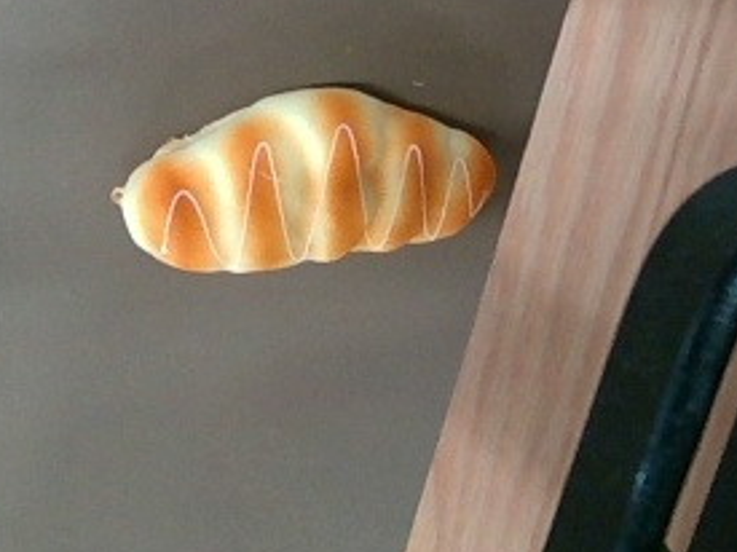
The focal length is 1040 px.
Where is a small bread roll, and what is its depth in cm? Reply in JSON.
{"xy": [309, 180], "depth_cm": 34.6}
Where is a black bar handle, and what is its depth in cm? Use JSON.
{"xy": [687, 432], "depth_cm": 11.8}
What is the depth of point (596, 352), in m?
0.19
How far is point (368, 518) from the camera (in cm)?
43.6
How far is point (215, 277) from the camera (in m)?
0.38
